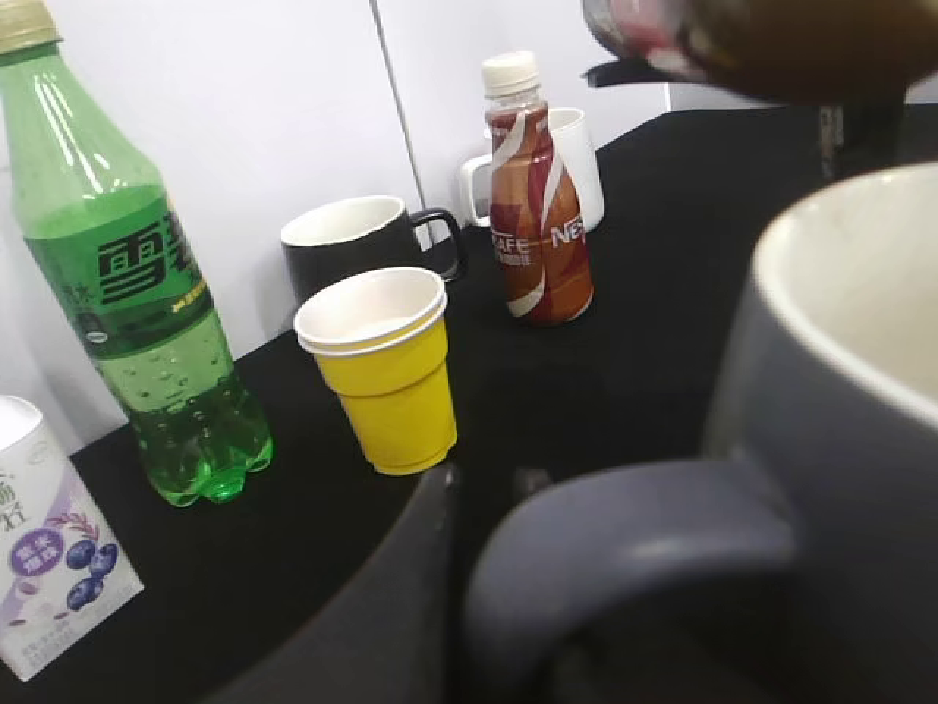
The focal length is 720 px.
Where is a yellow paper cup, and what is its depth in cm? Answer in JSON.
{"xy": [378, 374], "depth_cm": 31.4}
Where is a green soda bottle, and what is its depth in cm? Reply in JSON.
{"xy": [125, 280], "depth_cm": 30.0}
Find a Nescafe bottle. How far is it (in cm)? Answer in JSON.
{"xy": [535, 198], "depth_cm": 41.5}
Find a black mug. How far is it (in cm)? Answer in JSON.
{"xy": [359, 242], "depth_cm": 42.4}
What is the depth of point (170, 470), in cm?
34.4
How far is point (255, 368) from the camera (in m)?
0.474
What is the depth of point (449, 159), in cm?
61.0
